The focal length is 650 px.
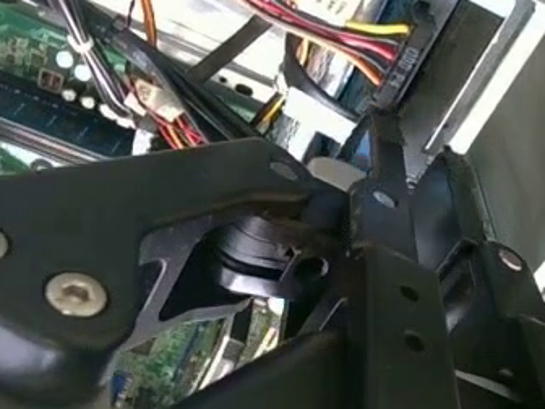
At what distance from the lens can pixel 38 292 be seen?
0.073 meters

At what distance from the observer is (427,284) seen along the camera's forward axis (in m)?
0.092

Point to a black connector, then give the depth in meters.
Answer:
[403,62], 0.153 meters

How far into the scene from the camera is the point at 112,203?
0.090m

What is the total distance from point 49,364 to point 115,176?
0.107 ft

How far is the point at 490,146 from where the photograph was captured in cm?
30.4

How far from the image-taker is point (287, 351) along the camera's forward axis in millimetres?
82

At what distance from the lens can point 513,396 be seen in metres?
0.087

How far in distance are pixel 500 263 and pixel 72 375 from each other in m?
0.076

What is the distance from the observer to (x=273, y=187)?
10.8 cm

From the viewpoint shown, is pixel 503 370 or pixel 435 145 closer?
pixel 503 370

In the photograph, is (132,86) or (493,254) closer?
(493,254)

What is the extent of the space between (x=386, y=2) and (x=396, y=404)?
119mm

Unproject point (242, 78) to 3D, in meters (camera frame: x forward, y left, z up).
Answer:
(0.331, 0.014, 0.064)

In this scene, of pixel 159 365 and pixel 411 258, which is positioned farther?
pixel 159 365

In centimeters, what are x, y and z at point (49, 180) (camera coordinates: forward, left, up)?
(8.9, 2.9, 0.3)

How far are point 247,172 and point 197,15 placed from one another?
23.4 cm

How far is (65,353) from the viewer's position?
2.72 inches
